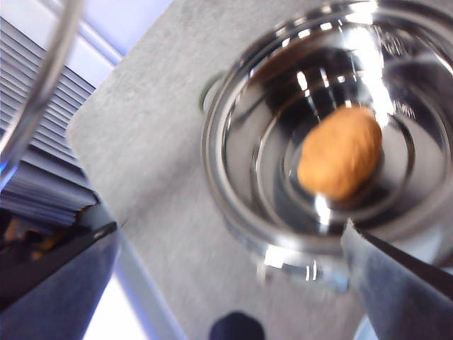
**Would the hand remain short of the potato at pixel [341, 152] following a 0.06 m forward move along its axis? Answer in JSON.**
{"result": true}

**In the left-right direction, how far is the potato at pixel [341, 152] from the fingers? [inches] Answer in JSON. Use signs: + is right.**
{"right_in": 3.7}

